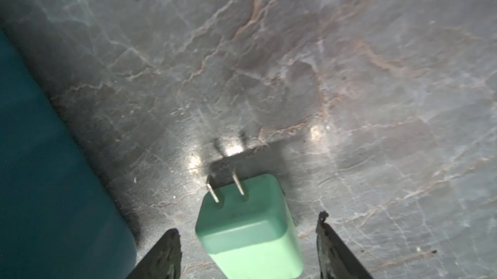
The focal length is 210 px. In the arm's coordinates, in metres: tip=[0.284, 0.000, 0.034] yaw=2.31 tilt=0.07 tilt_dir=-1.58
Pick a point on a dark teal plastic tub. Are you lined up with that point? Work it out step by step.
Dark teal plastic tub: pixel (43, 253)
Going straight down, the gripper lands at: (247, 248)
Offset right in the image ≈ -0.072 m
Offset up in the image ≈ 0.014 m (measured in the arm's xy plane; from this camera angle, the point appears below the landing spot)
Image right, in the arm's axes = (cos(yaw), sin(yaw)) = (cos(2.31), sin(2.31)) = (-0.674, 0.739)
Image up, in the arm's axes = (-sin(yaw), cos(yaw)) = (-0.739, -0.674)
Move = offset right × image right + offset up × image up = -0.072 × (-0.674, 0.739) + 0.014 × (-0.739, -0.674) = (0.038, -0.063) m
Goal = tip + move = (0.284, 0.000) + (0.038, -0.063) = (0.322, -0.063) m
Length of the move = √(0.038² + (-0.063)²) = 0.074 m
Lined up (within 0.02 m)? 0.074 ≥ 0.02, so no
